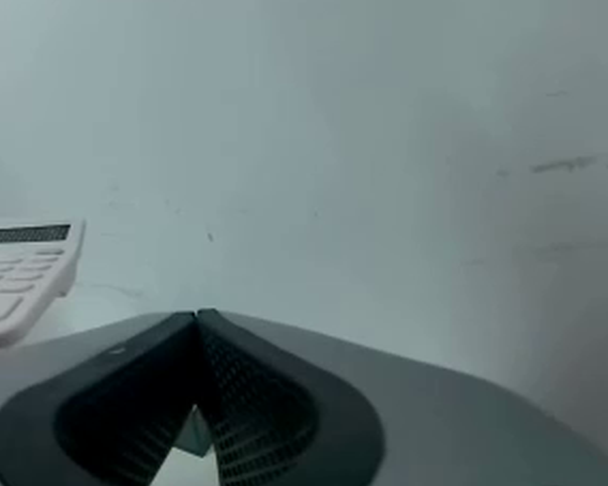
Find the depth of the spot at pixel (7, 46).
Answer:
55.8 centimeters, roughly.
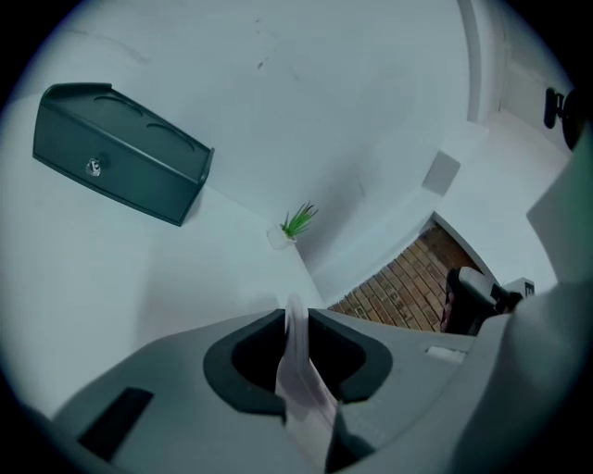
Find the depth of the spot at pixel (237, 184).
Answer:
32.7 centimeters, roughly.
